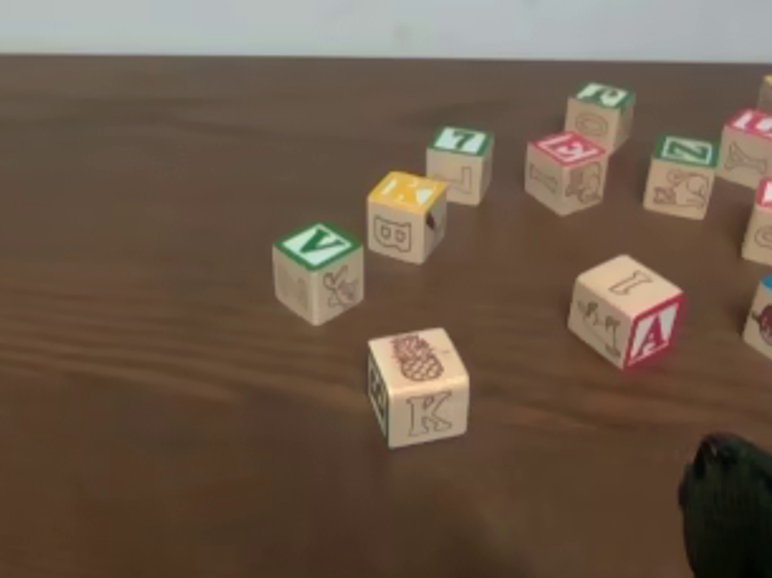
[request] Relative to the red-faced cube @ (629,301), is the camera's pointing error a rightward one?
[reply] No.
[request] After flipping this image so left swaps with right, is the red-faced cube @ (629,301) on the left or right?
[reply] Left.
